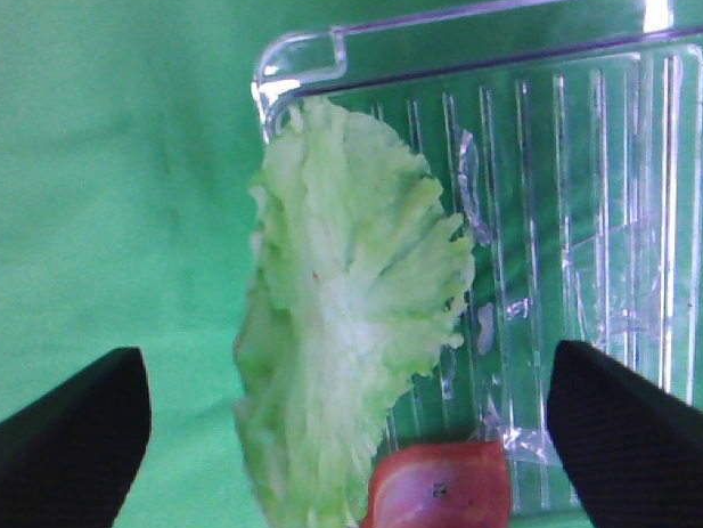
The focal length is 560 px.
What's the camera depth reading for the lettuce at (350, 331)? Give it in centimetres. Around 17.3 centimeters.
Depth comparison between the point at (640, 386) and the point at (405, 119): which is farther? The point at (405, 119) is further.
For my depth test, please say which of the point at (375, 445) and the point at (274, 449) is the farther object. Probably the point at (375, 445).
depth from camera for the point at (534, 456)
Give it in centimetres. Around 21.7 centimeters.
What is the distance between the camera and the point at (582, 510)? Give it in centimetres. That's 22.7 centimeters.
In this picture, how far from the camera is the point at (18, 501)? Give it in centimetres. I'd estimate 7.6 centimeters.
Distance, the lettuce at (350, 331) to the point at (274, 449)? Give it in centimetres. ~5.9 centimeters
